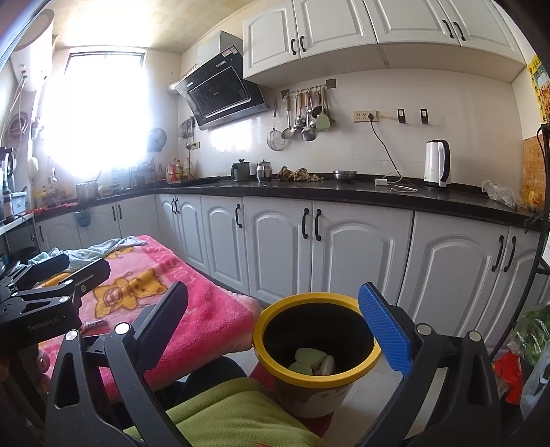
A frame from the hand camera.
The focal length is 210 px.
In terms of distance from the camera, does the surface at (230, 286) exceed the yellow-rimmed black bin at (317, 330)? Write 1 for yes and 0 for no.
1
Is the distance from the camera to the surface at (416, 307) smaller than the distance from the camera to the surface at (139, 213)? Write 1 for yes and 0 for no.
1
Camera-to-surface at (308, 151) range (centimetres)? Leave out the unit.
137.0
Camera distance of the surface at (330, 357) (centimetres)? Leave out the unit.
48.0
